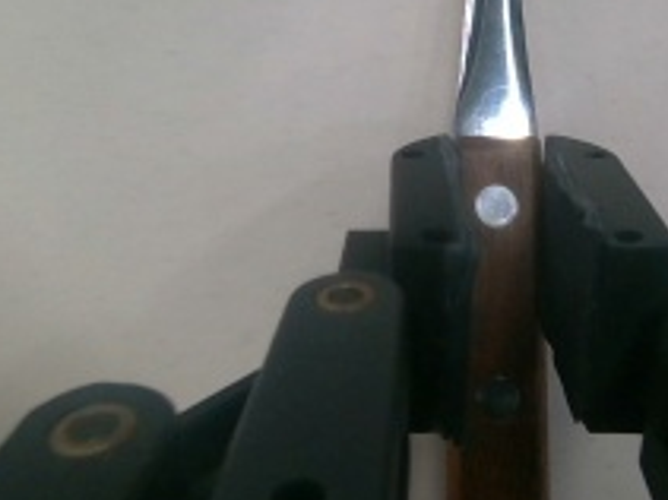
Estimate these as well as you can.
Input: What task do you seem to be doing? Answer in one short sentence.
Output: I seem to be gripping a utensil by its wooden handle.
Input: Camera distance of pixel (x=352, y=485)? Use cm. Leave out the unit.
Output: 5.5
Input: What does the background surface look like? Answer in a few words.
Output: A plain, pale greyish surface
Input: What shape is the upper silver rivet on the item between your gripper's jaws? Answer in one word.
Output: Round
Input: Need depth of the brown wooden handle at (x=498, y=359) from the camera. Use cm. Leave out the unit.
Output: 9.5
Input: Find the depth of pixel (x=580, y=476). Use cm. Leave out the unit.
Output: 10.6
